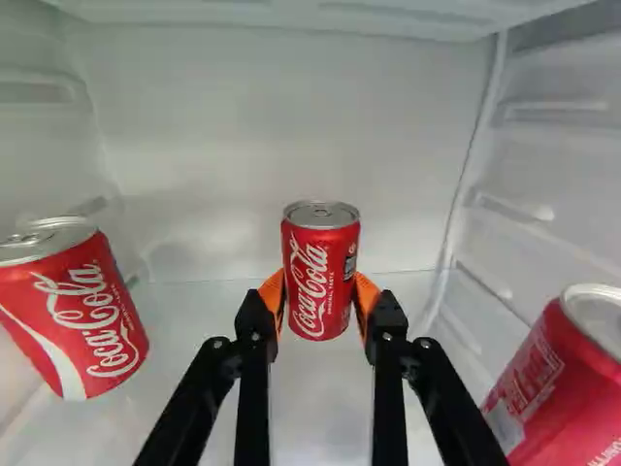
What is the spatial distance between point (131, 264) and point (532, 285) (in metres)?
0.400

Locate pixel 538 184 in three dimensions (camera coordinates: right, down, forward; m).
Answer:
(0.193, -0.051, 0.201)

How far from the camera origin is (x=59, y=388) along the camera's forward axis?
0.133 meters

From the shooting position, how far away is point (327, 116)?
217 millimetres

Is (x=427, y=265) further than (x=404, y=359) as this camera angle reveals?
Yes

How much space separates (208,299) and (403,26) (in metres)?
0.320

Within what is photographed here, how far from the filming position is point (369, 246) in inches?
11.34

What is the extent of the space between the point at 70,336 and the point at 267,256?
17.5 centimetres

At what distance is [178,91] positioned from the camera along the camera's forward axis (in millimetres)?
193

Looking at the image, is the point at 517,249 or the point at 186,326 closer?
the point at 517,249

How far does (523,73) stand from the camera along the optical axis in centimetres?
20.1

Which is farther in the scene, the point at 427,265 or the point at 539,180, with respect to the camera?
the point at 427,265

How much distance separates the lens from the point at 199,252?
10.35 inches

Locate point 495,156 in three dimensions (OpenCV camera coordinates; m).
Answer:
(0.184, -0.090, 0.239)

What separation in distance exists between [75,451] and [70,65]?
0.921 ft

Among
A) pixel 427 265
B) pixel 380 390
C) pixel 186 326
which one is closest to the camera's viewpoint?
pixel 380 390

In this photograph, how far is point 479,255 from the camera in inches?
10.54

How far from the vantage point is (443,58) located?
0.206 m

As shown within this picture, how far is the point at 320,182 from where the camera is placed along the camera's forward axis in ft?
0.803

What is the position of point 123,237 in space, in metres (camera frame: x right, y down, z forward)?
(-0.198, -0.005, 0.232)

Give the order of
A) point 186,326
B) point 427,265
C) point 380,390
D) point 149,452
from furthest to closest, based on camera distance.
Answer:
1. point 427,265
2. point 186,326
3. point 380,390
4. point 149,452

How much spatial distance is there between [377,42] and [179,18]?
0.155 metres

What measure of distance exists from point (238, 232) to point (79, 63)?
184 mm
